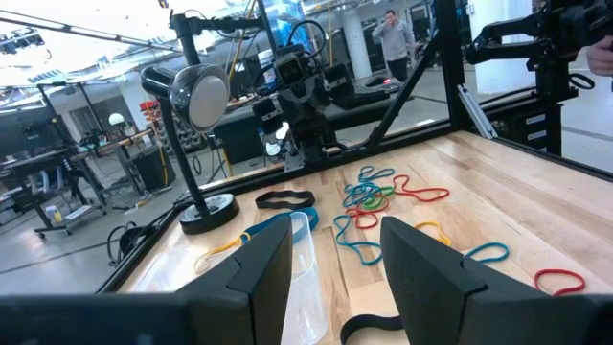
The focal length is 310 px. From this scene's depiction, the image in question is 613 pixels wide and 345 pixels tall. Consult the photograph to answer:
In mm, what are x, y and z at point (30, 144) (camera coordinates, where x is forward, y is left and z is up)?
(3263, 2968, 331)

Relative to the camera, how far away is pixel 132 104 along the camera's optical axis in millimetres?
4173

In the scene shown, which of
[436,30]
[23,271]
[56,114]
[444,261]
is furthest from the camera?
[56,114]

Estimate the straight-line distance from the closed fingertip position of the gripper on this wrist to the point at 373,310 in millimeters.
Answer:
250

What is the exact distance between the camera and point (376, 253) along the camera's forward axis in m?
0.405

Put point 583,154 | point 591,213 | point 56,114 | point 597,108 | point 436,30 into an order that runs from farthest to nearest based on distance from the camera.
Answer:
point 56,114 → point 597,108 → point 583,154 → point 436,30 → point 591,213

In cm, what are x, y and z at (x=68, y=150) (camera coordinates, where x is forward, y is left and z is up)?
(350.5, 275.0, 27.8)

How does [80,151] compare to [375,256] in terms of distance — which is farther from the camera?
[80,151]

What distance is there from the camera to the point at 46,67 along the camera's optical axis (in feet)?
12.037

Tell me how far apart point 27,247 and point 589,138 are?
460.1cm

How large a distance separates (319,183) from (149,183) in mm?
3557

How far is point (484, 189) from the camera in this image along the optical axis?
471 mm

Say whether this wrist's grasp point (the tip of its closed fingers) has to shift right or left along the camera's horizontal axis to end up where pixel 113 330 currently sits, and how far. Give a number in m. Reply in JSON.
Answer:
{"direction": "left", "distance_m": 0.033}

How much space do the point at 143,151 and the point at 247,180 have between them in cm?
334.0

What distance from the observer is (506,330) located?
48 mm

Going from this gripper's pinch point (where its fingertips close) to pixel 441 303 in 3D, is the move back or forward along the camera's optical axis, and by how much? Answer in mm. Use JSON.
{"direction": "back", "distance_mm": 43}

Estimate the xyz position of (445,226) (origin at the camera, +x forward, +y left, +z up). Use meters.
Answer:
(0.415, -0.183, -0.069)

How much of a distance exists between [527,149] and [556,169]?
84 mm

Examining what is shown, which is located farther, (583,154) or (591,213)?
(583,154)

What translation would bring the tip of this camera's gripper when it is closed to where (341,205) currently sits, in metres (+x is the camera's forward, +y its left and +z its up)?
(0.438, -0.047, -0.034)

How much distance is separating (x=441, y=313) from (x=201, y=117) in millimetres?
548

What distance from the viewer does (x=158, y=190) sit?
3.645 m

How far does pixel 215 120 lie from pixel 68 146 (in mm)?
3909

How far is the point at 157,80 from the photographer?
0.543 meters

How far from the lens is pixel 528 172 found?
47.8cm

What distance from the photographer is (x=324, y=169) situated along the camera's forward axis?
0.735 m

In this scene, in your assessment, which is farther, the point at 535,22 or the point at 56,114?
the point at 56,114
